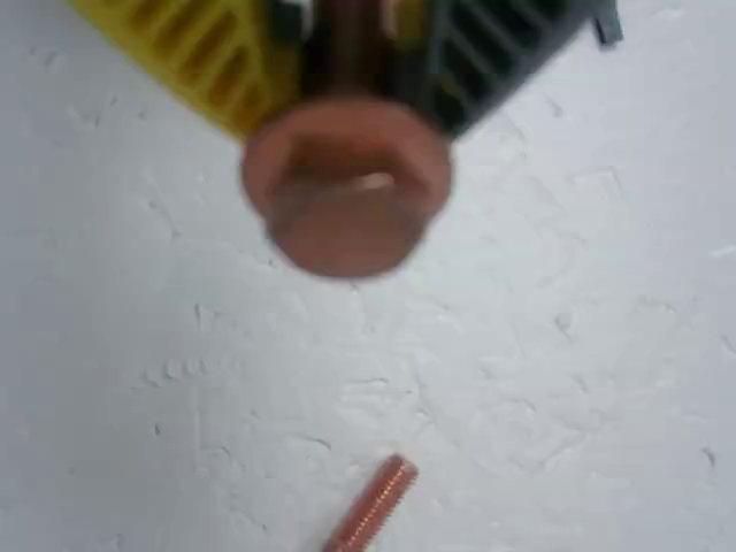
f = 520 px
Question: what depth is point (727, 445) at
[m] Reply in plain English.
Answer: Seen from the camera, point (727, 445) lies at a depth of 0.211 m.

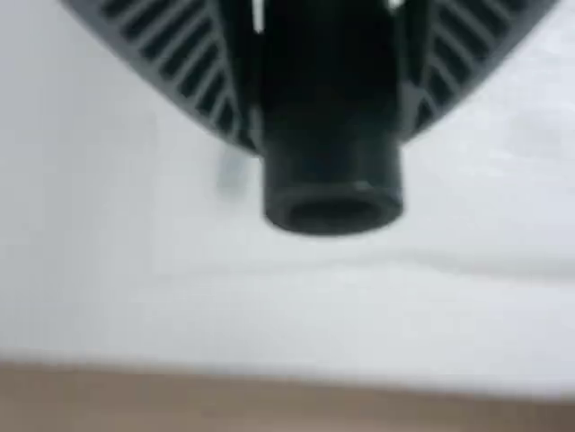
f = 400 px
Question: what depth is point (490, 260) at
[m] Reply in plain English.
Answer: Seen from the camera, point (490, 260) lies at a depth of 0.200 m.

